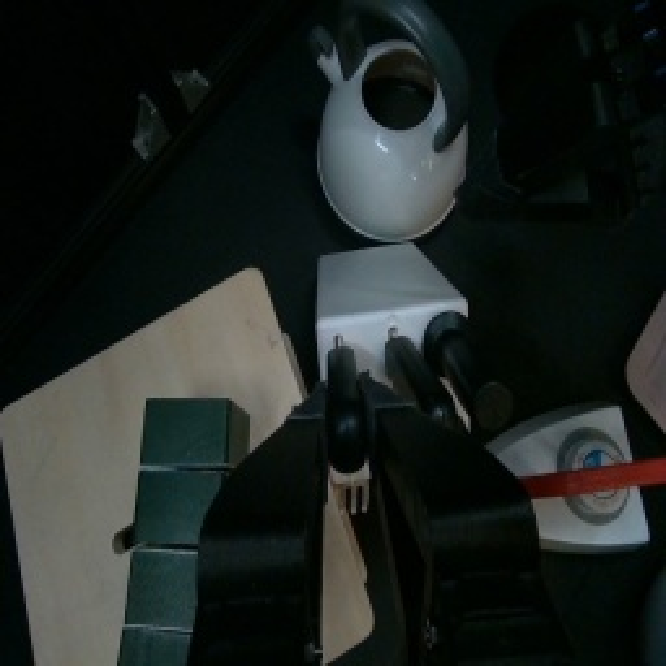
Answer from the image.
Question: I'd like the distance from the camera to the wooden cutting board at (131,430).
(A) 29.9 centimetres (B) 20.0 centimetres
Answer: B

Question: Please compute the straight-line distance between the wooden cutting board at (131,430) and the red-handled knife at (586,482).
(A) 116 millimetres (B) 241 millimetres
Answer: B

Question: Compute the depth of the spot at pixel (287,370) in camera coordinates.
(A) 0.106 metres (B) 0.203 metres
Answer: B

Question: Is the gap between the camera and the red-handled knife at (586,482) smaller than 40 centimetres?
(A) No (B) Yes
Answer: B

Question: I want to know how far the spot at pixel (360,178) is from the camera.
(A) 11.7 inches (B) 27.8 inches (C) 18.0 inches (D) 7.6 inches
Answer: A

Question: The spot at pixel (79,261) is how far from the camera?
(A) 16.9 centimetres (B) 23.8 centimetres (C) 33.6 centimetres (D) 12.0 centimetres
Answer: C

